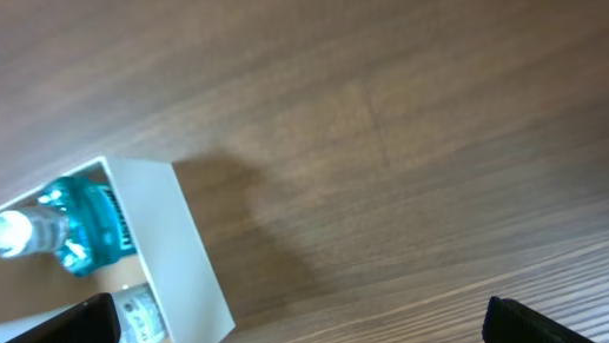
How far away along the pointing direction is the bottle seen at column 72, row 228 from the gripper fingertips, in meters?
It's 0.154 m.
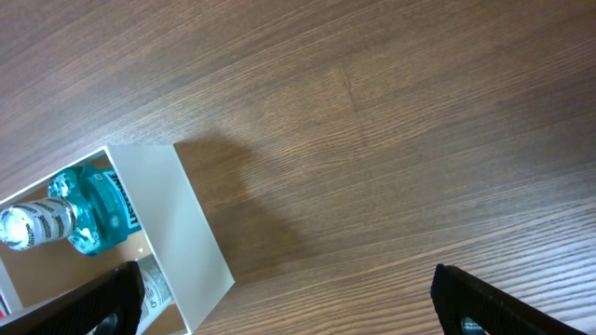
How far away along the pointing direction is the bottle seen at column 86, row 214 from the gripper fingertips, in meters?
It's 0.125 m.
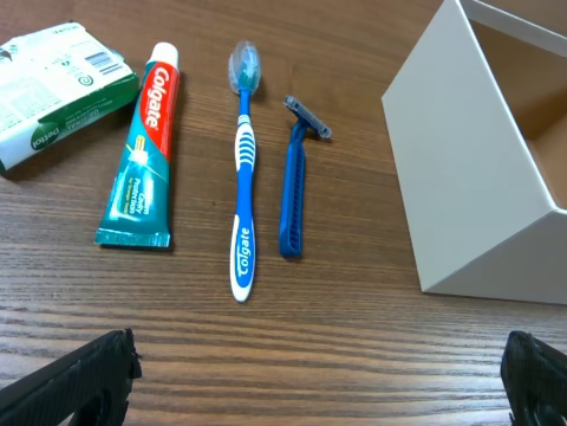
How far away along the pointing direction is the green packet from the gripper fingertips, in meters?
It's 0.125 m.
